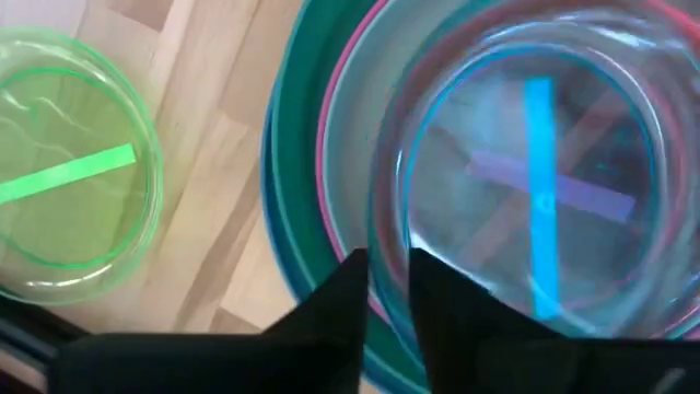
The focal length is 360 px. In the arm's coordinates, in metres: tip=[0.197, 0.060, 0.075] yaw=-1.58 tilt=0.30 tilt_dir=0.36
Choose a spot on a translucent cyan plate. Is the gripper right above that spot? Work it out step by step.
Translucent cyan plate: pixel (537, 197)
Where the gripper would land: (389, 225)
Gap right in the picture ≈ 0.068 m
Gap up in the picture ≈ 0.017 m
Picture right, in the arm's axes = (cos(yaw), sin(yaw)) = (cos(-1.58), sin(-1.58)) = (-0.009, -1.000)
Picture up, in the arm's axes = (-sin(yaw), cos(yaw)) = (1.000, -0.009)
Move = gap right * picture right + gap up * picture up = 0.068 * (-0.009, -1.000) + 0.017 * (1.000, -0.009) = (0.016, -0.068) m
Target = tip + move = (0.197, 0.060) + (0.016, -0.068) = (0.213, -0.008) m
Distance to move = sqrt(0.016^2 + (-0.068)^2) = 0.070 m
Lined up (within 0.02 m)? 0.070 >= 0.02, so no
